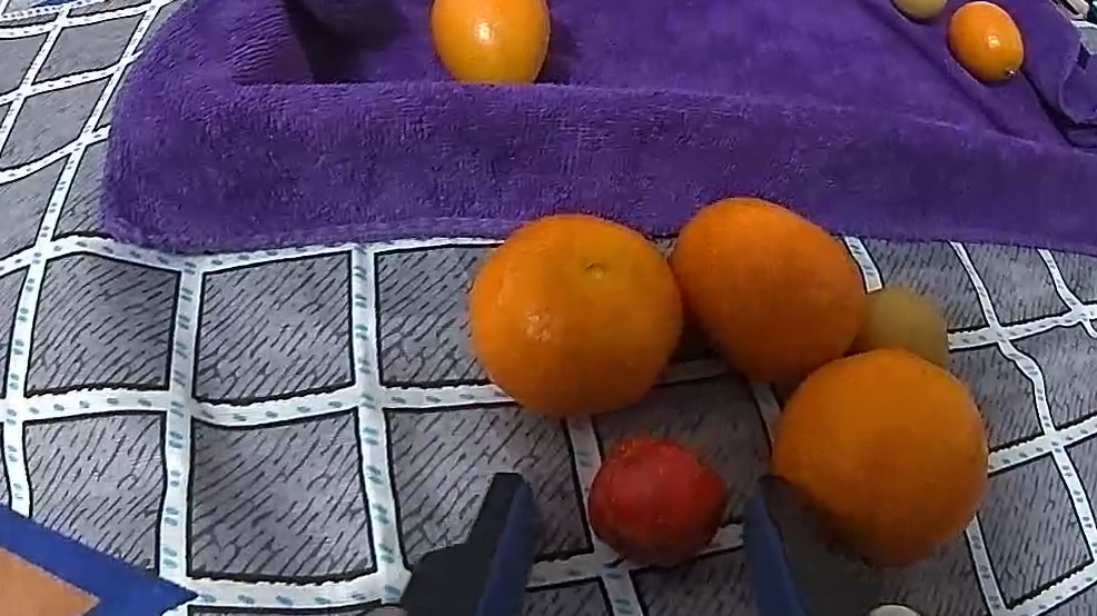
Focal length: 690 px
Q: Relative to the small red tomato at x=659, y=498, where is the purple towel at x=733, y=47 along the camera's left/right, up/down and forward/back axes?
A: right: 2.9cm; up: 12.2cm; forward: 10.4cm
Q: Check this for me: is the small red tomato at x=659, y=498 narrower than 1cm? Yes or no?
A: no
